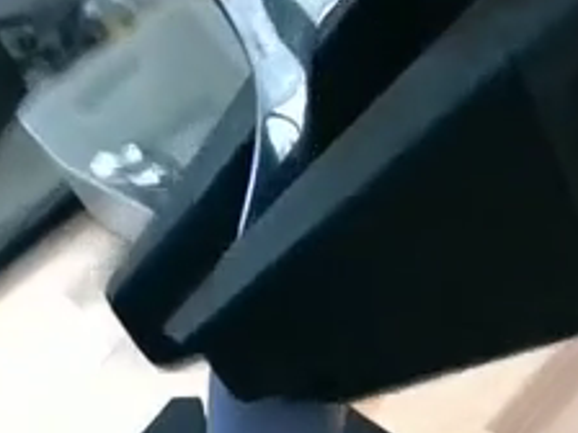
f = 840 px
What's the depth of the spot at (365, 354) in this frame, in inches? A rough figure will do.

Approximately 3 inches

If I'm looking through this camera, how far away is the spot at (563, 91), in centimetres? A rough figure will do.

Approximately 7 centimetres

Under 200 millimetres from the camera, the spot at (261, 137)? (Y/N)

Y

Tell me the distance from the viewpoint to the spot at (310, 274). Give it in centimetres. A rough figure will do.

Approximately 7 centimetres

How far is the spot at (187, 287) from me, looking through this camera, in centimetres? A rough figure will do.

Approximately 8 centimetres

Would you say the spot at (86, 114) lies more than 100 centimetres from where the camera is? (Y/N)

N

